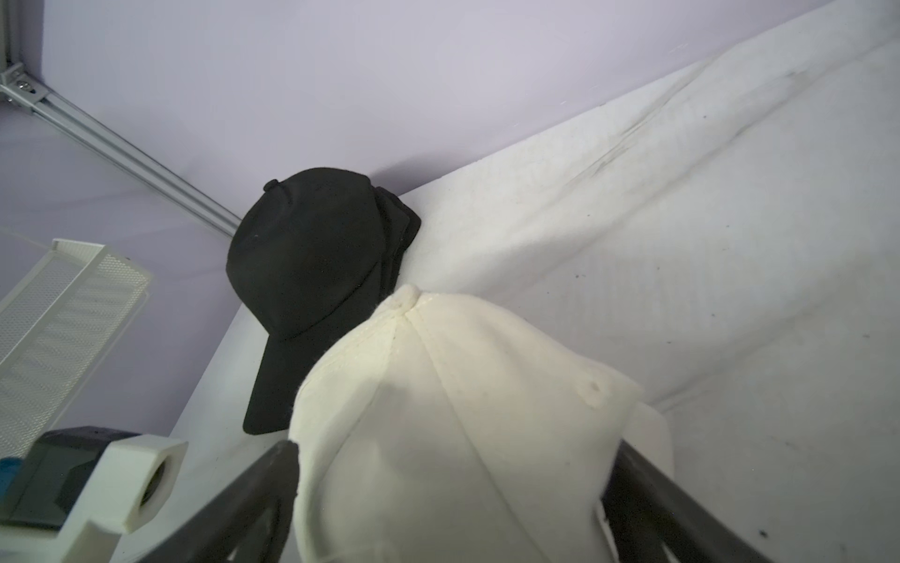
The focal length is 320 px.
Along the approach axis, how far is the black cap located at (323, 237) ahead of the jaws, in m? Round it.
0.18 m.
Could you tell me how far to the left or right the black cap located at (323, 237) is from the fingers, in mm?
Left by 102 mm.
